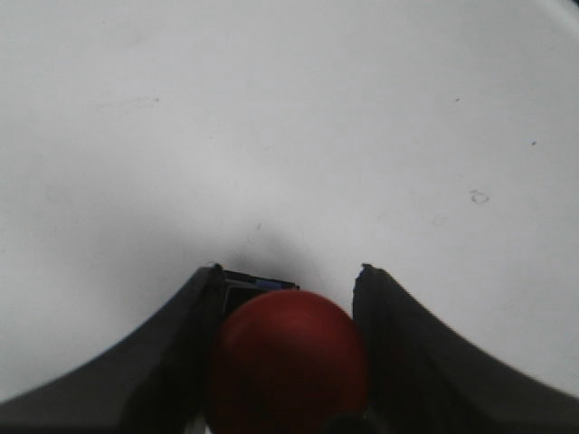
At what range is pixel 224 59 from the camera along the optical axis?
0.635 feet

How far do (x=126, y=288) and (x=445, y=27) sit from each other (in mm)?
188

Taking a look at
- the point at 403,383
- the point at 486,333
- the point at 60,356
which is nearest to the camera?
the point at 403,383

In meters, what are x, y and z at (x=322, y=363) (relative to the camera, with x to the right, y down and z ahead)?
(0.007, 0.037, 0.099)

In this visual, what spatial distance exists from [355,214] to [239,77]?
0.080 metres

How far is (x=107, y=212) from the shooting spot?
17.8 centimetres

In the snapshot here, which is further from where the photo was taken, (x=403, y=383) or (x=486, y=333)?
(x=486, y=333)

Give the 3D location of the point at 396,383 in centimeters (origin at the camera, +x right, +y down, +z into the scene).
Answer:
(2.2, 3.9, 9.2)

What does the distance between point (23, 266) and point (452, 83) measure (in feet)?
0.662

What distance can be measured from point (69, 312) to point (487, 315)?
0.587 ft

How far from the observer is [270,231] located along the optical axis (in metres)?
0.190

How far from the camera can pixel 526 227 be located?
0.213 m

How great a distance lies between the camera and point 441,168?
20.9 cm

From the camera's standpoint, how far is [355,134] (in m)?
0.202

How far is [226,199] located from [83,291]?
6.6 centimetres

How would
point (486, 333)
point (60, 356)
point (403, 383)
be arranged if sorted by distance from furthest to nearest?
point (486, 333) > point (60, 356) > point (403, 383)

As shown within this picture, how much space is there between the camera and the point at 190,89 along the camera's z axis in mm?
190

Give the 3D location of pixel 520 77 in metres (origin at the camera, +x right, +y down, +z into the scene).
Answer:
(0.114, -0.059, 0.222)

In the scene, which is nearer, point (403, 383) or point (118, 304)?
point (403, 383)

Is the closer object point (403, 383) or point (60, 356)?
point (403, 383)

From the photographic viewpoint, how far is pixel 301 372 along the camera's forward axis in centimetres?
9.8

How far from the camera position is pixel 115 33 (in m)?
0.185

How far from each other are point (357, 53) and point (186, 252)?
4.65 inches
